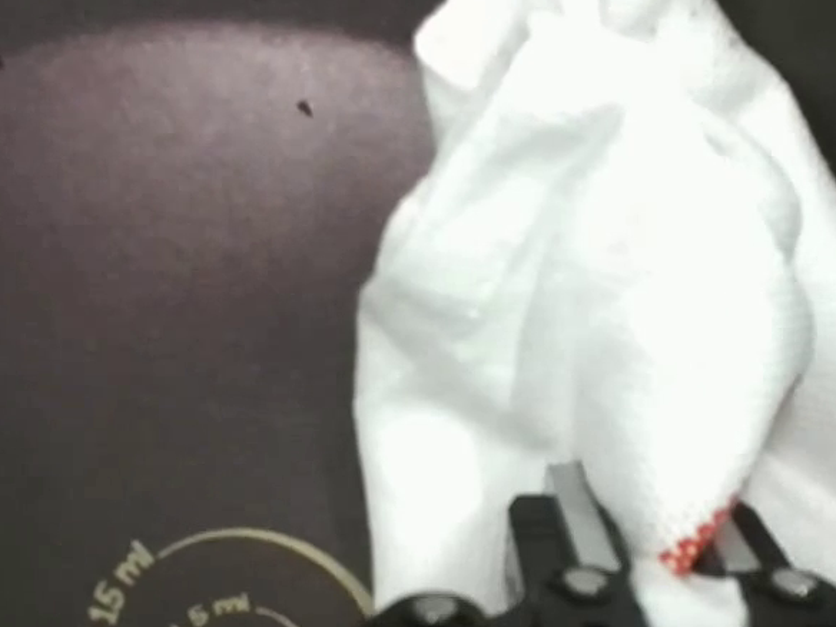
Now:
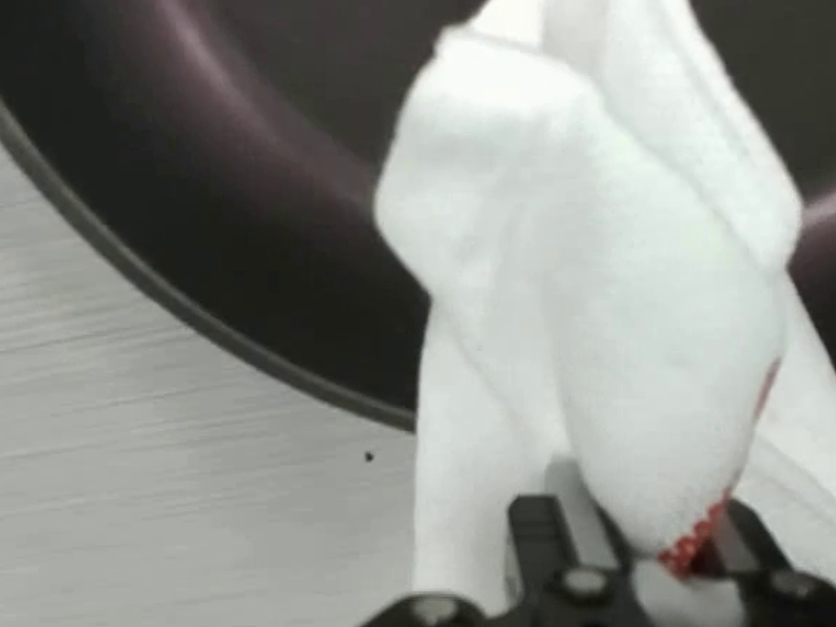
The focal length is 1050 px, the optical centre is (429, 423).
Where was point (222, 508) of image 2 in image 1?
out of view
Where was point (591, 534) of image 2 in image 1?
moved
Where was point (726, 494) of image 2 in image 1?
moved
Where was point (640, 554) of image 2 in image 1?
moved
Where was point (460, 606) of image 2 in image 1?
on the gripper
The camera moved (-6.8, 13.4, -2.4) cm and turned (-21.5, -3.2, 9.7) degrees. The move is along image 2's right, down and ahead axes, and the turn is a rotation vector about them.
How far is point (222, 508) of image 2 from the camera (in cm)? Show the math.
Same point in image 1: out of view, so can't triangulate
Estimated depth ~ 35.5 cm
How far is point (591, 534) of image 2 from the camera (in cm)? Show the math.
Same point in image 1: it moved, so can't triangulate
Estimated depth ~ 14.6 cm
